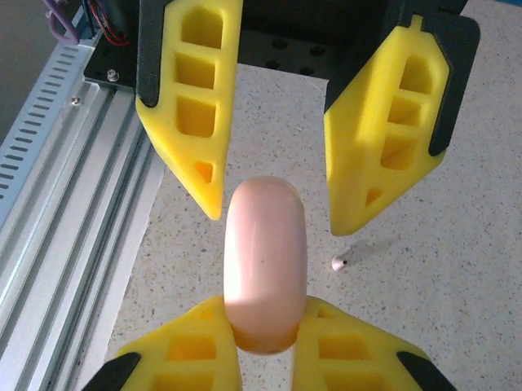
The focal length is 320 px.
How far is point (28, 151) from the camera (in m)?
0.336
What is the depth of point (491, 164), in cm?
40.7
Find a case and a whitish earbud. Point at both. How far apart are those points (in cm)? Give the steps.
Case: pixel (263, 257), depth: about 7.2 cm
Whitish earbud: pixel (342, 262), depth: about 32.3 cm
Offset across the image: about 9.6 cm
Depth offset = 32.3 - 7.2 = 25.1 cm
Total distance = sqrt(offset across the image^2 + depth offset^2) = sqrt(9.6^2 + 25.1^2) = 26.9 cm
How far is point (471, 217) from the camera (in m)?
0.375
